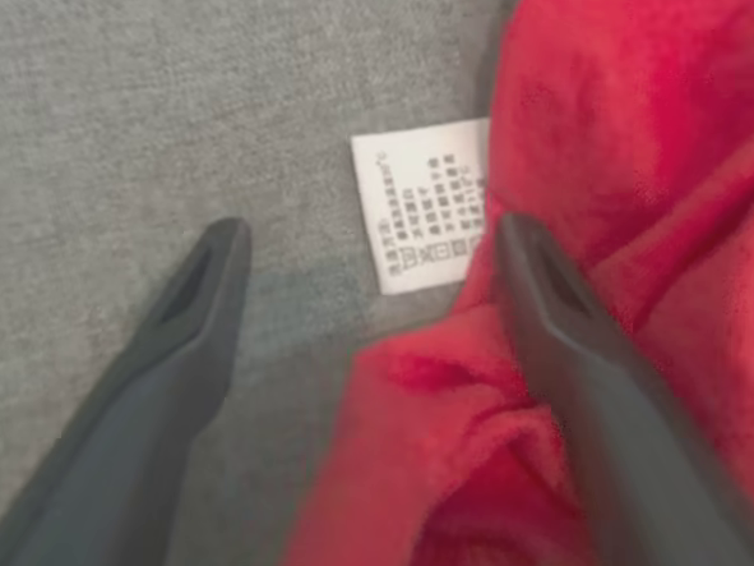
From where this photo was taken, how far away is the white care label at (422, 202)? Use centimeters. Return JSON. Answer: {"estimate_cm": 10.2}
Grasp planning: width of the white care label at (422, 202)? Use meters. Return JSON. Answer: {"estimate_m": 0.021}
